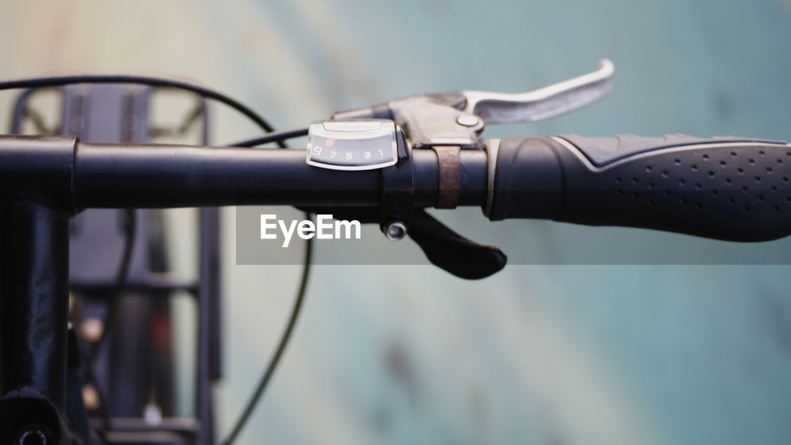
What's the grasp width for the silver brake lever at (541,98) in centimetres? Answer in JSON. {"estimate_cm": 1.3}
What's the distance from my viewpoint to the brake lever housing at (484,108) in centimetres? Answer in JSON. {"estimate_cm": 37.7}
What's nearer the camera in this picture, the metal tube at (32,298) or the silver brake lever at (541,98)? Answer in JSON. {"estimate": "metal tube"}
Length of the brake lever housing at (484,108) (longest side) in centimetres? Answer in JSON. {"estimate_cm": 12.1}
